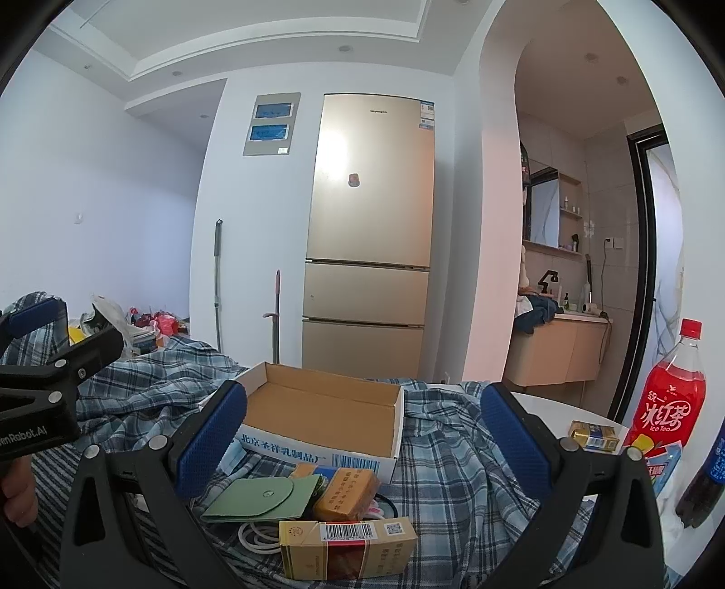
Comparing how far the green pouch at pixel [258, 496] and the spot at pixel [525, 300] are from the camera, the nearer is the green pouch at pixel [258, 496].
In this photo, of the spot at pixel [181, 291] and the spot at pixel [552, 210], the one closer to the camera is the spot at pixel [552, 210].
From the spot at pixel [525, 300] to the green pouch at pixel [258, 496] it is 1.4 metres.
